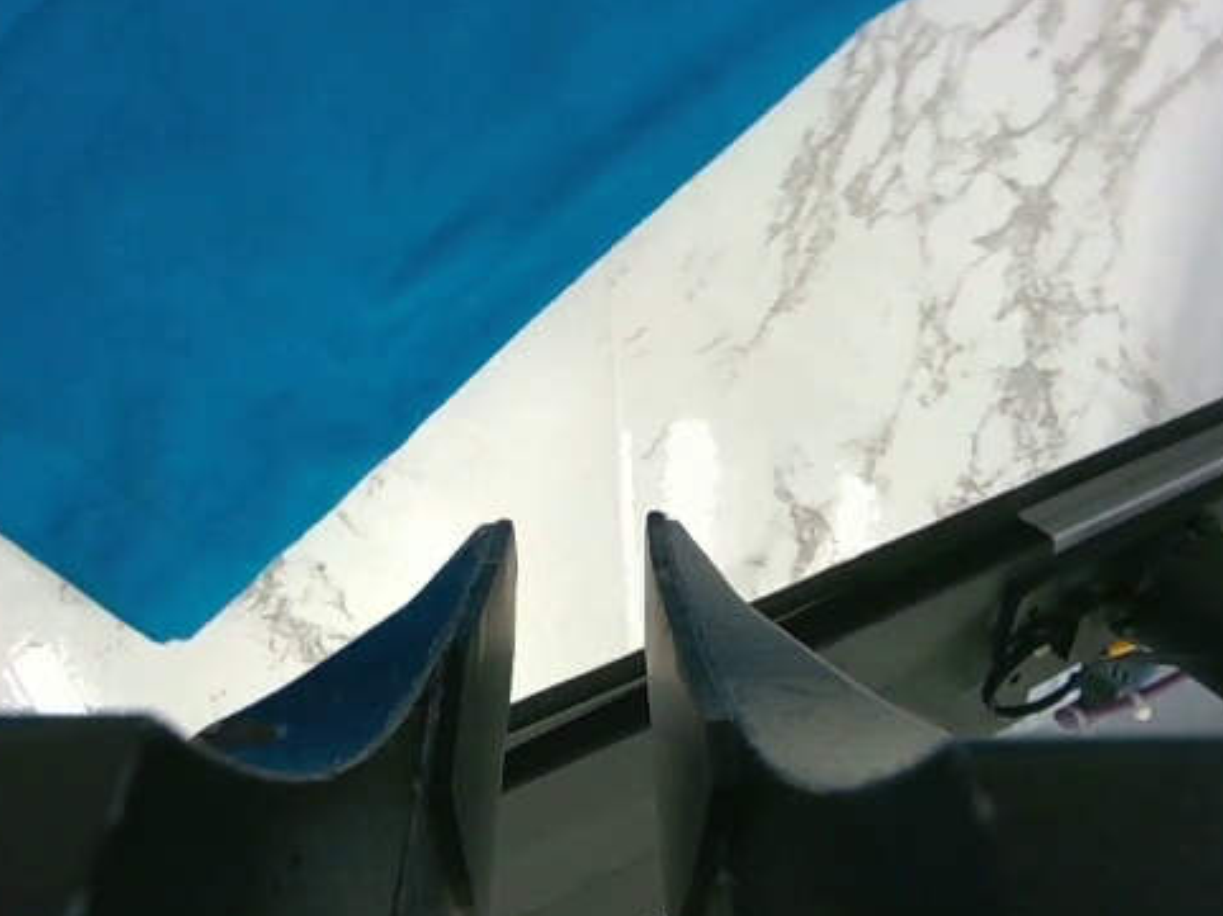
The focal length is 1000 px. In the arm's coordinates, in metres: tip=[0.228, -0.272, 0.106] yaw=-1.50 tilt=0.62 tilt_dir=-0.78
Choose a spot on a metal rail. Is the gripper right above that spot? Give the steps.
Metal rail: at (1150, 485)
Going straight down, the gripper lands at: (379, 333)
Gap right in the picture ~ 0.334 m
Gap up in the picture ~ -0.142 m
Picture right, in the arm's axes = (cos(yaw), sin(yaw)) = (cos(-1.50), sin(-1.50)) = (0.071, -0.997)
Picture up, in the arm's axes = (-sin(yaw), cos(yaw)) = (0.997, 0.071)
Move = gap right * picture right + gap up * picture up = 0.334 * (0.071, -0.997) + (-0.142) * (0.997, 0.071) = (-0.118, -0.343) m
New position = tip + move = (0.228, -0.272) + (-0.118, -0.343) = (0.110, -0.615) m
Length of the move = sqrt((-0.118)**2 + (-0.343)**2) = 0.363 m
Lined up (within 0.02 m)? 0.363 >= 0.02, so no
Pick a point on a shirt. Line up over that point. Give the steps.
Shirt: at (267, 140)
Going straight down, the gripper lands at: (379, 333)
Gap right in the picture ~ -0.019 m
Gap up in the picture ~ 0.044 m
Picture right, in the arm's axes = (cos(yaw), sin(yaw)) = (cos(-1.50), sin(-1.50)) = (0.071, -0.997)
Picture up, in the arm's axes = (-sin(yaw), cos(yaw)) = (0.997, 0.071)
Move = gap right * picture right + gap up * picture up = -0.019 * (0.071, -0.997) + 0.044 * (0.997, 0.071) = (0.043, 0.022) m
New position = tip + move = (0.228, -0.272) + (0.043, 0.022) = (0.271, -0.250) m
Length of the move = sqrt(0.043**2 + 0.022**2) = 0.048 m
Lined up before moving (within 0.02 m)? 0.048 >= 0.02, so no
